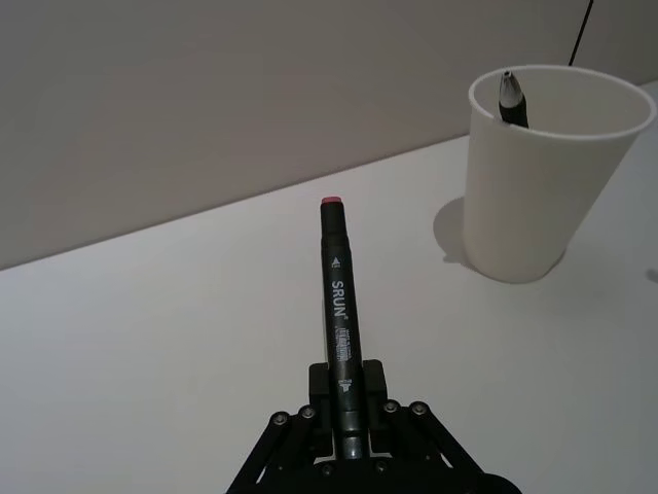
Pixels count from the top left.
Let me know the depth of pixel <617, 206>. A rough figure will do. 315 millimetres.
Give the depth of pixel <633, 24> relative to the camera. A rough figure will do. 408 millimetres.
camera distance: pixel <565, 372> less than pixel <607, 20>? Yes.
Depth reading at pixel <282, 296>? A rough figure will do. 254 millimetres.
